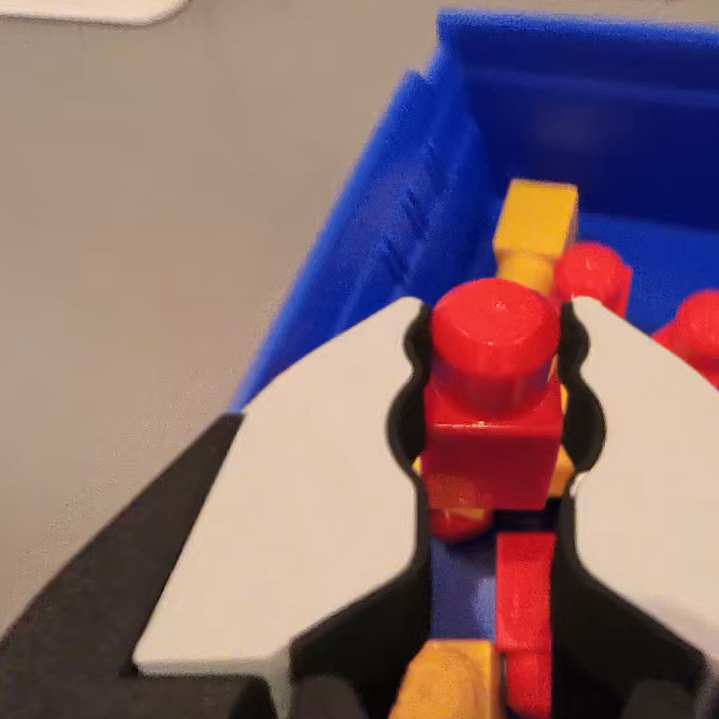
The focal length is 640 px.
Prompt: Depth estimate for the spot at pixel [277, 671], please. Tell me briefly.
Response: Close to 2.6 in.

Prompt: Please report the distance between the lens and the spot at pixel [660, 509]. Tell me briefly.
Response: 2.9 in from the camera.

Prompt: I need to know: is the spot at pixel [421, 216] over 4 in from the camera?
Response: Yes

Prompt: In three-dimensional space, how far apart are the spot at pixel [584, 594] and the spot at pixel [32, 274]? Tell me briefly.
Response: Somewhere around 15.9 in.

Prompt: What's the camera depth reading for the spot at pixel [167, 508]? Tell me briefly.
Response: I'd say 3.4 in.

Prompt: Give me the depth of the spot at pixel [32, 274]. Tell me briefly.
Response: Estimated at 16.2 in.

